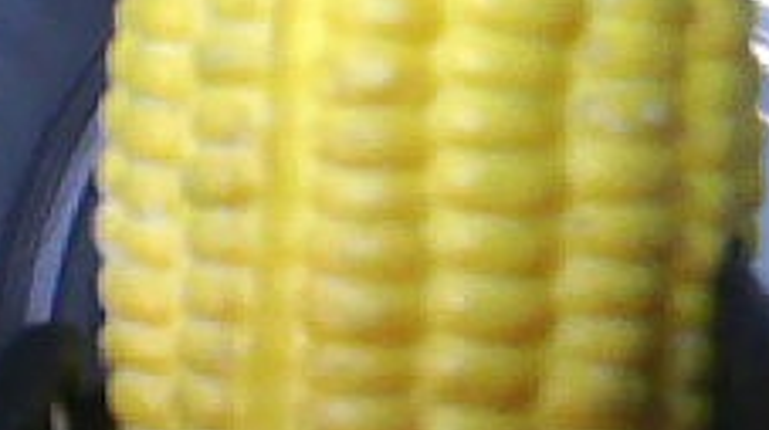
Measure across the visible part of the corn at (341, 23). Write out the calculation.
Real span ≈ 4.1 cm
Edge pixels: (116, 23), (743, 23)
Span in the image = 743 - 116 = 627 px
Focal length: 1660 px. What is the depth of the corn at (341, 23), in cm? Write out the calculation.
Depth = focal length · real span / span in the image = 1660 · 4.1 / 627 = 10.9 cm
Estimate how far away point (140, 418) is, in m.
0.098
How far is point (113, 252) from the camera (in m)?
0.108
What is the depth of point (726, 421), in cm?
9.7
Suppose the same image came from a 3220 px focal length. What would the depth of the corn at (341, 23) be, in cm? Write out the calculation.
Depth = focal length · real span / span in the image = 3220 · 4.1 / 627 = 21.1 cm
